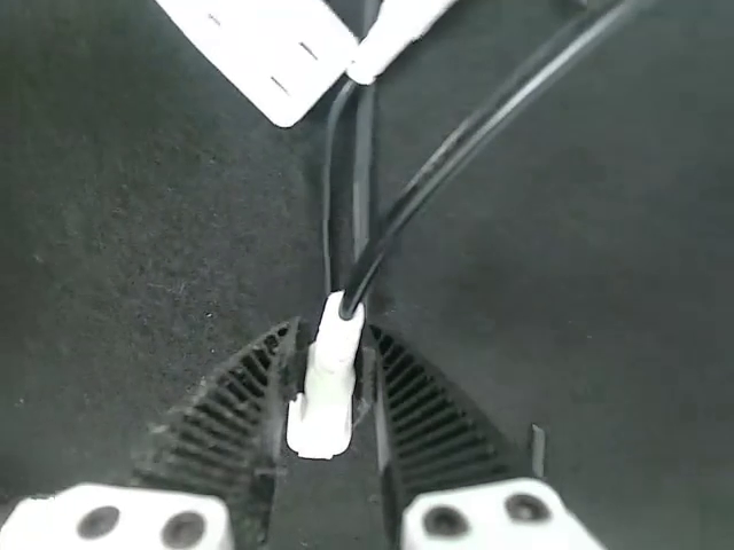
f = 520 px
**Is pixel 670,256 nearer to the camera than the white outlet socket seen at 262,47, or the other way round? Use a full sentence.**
In the depth comparison of the white outlet socket seen at 262,47 and pixel 670,256, the closer one is the white outlet socket seen at 262,47.

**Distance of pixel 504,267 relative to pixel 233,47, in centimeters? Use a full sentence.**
The actual distance between pixel 233,47 and pixel 504,267 is close to 12 centimetres.

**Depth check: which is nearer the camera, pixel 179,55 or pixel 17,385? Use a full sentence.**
Between pixel 179,55 and pixel 17,385, the one that comes first in depth is pixel 179,55.

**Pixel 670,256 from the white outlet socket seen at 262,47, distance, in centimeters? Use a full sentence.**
In the real scene, pixel 670,256 and the white outlet socket seen at 262,47 are separated by 15 centimetres, point to point.

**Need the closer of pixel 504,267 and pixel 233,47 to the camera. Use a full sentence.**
In the comparison between pixel 504,267 and pixel 233,47, the closer to the camera is pixel 233,47.

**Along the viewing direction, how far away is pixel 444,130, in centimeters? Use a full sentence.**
The distance between the lens and pixel 444,130 is 17 centimetres.

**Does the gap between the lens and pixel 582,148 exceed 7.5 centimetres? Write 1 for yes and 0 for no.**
1

